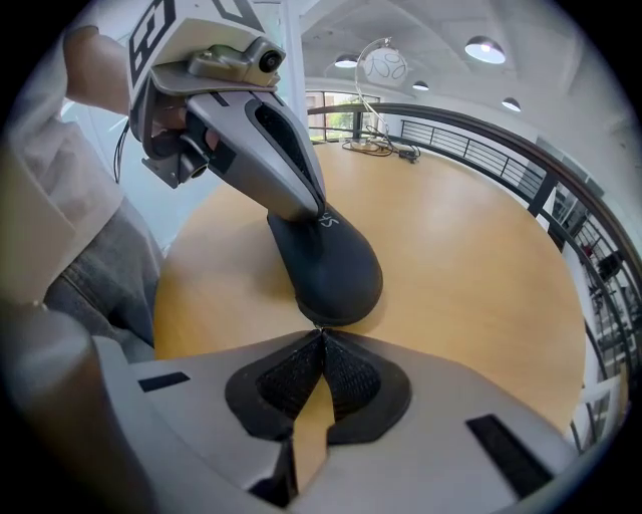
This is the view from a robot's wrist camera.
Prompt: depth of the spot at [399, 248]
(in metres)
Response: About 0.169 m.

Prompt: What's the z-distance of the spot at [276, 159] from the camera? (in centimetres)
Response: About 7.7 cm.

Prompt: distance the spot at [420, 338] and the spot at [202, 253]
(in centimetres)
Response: About 27.5 cm.

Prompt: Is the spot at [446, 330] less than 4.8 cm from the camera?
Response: No.

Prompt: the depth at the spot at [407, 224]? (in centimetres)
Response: About 19.7 cm.

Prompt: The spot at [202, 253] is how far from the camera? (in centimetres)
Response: About 18.5 cm.

